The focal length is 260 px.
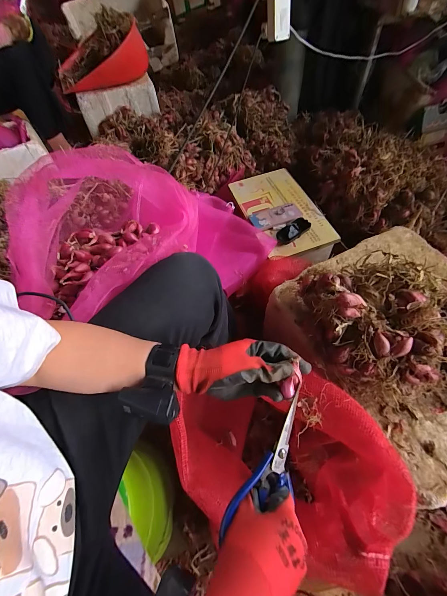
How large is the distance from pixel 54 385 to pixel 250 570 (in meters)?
0.29

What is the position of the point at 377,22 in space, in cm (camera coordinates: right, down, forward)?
(61.1, -109.2, 104.7)

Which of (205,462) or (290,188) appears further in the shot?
(290,188)

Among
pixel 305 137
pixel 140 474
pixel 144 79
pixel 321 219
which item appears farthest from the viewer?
pixel 144 79

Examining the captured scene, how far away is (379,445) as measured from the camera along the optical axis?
0.35m

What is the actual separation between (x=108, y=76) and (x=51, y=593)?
1.72 m

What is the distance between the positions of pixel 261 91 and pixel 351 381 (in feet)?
4.66

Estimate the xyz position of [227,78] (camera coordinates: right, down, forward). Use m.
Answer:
(0.023, -1.319, 1.591)

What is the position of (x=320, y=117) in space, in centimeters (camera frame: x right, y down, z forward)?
(47.2, -87.7, 128.6)

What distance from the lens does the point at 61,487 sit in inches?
10.51

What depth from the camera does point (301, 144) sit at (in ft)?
4.00

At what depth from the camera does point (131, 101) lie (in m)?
1.41

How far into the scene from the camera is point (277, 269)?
0.70m

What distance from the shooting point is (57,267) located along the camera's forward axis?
1.749 feet

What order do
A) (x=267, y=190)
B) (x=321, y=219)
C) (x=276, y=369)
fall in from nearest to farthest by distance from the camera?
(x=276, y=369), (x=321, y=219), (x=267, y=190)

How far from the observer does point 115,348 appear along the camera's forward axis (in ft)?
1.08

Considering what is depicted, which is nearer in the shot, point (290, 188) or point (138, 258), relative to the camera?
point (138, 258)

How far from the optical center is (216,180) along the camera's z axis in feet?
3.54

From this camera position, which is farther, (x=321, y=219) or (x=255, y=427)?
(x=321, y=219)

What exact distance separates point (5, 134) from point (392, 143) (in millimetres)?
1574

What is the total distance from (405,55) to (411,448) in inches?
64.83

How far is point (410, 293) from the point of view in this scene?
42.1 centimetres

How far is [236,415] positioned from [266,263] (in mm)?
408
